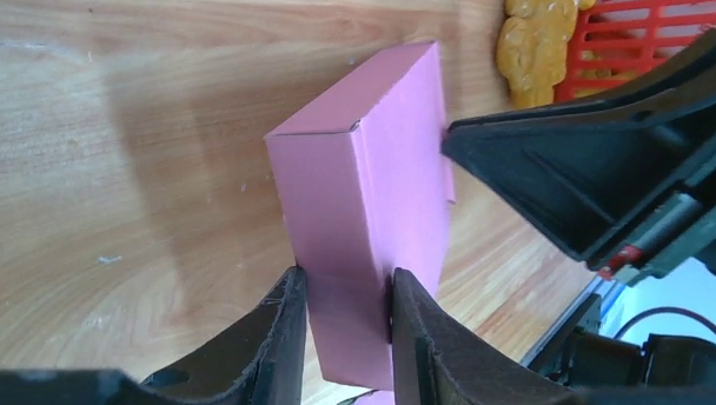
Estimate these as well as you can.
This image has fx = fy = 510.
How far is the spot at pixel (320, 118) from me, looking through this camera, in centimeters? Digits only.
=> 13.2
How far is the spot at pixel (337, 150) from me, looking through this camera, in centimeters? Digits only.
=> 12.1
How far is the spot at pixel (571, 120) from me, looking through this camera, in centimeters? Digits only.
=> 21.2
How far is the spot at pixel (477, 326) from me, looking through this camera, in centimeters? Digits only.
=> 35.5
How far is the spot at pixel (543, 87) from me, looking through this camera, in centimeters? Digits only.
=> 33.2
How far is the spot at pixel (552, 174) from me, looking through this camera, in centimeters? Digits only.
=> 21.7
